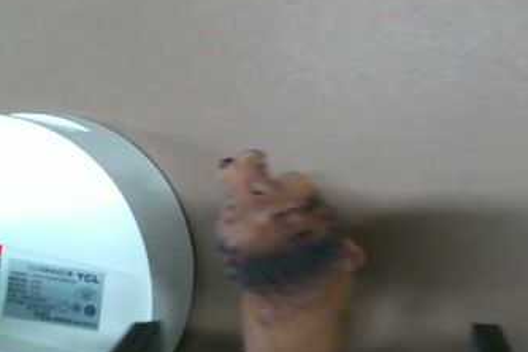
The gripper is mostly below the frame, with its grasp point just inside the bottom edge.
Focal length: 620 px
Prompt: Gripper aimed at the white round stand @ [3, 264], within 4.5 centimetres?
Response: No

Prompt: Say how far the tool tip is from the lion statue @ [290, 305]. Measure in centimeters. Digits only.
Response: 1.3

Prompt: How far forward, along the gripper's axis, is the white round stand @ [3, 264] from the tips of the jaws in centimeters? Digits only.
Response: 4.4

